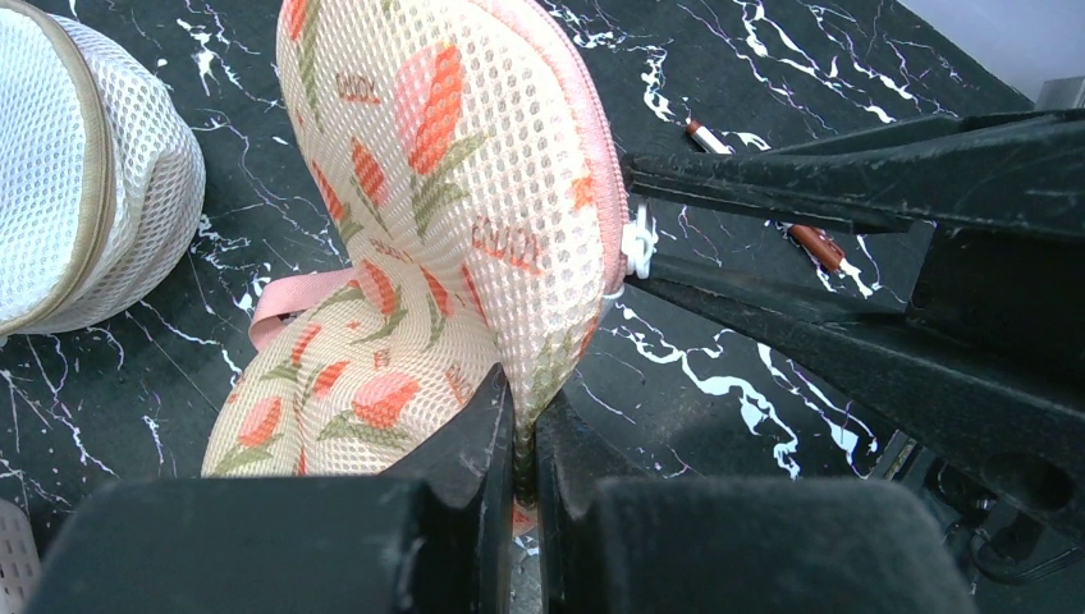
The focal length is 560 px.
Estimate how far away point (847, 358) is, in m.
0.094
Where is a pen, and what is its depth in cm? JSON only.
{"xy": [823, 246], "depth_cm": 37.0}
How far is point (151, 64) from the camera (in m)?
0.351
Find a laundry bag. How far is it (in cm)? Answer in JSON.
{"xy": [100, 152], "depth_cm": 23.1}
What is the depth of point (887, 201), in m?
0.086
